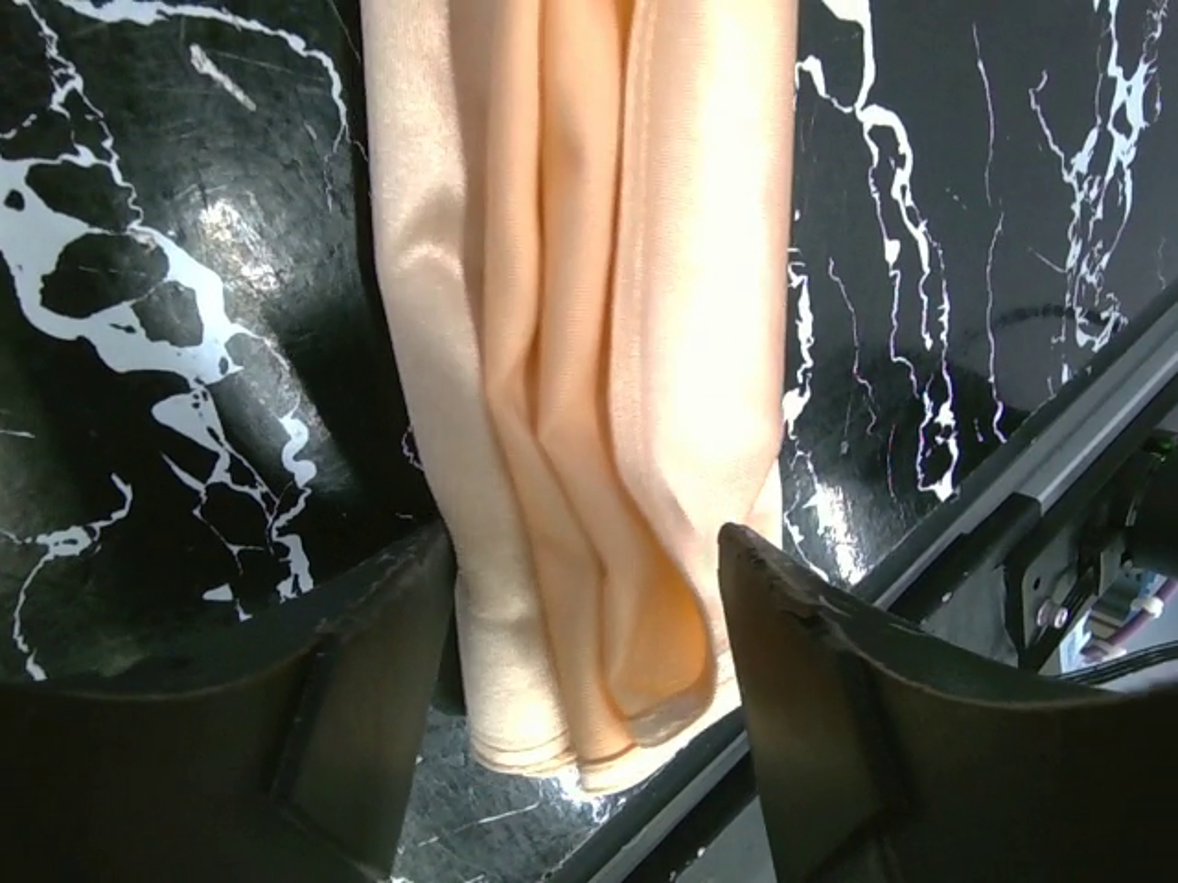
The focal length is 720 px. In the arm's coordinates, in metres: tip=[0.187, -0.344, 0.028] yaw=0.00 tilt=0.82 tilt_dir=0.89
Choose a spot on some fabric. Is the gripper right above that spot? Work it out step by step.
Fabric: at (582, 164)
Going straight down, the gripper lands at: (582, 541)
Offset right in the image ≈ -0.002 m
Offset up in the image ≈ 0.073 m
Image right, in the arm's axes = (cos(yaw), sin(yaw)) = (cos(0.00), sin(0.00)) = (1.000, 0.000)
Image up, in the arm's axes = (-sin(yaw), cos(yaw)) = (0.000, 1.000)
Move = offset right × image right + offset up × image up = -0.002 × (1.000, 0.000) + 0.073 × (0.000, 1.000) = (-0.002, 0.073) m
Goal = tip + move = (0.187, -0.344) + (-0.002, 0.073) = (0.185, -0.271) m
Distance to move = √((-0.002)² + 0.073²) = 0.073 m
Lined up (within 0.02 m)? 0.073 ≥ 0.02, so no
